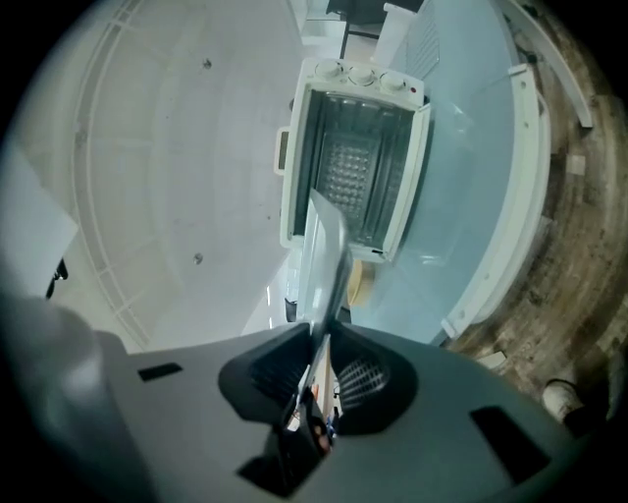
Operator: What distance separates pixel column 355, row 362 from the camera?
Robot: 79 millimeters
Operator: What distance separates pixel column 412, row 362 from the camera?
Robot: 50 millimeters
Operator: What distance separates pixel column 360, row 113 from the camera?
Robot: 262 millimeters
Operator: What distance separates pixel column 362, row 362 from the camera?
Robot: 74 millimeters
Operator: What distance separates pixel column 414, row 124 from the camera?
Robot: 212 millimeters
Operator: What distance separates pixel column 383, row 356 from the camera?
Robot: 62 millimeters
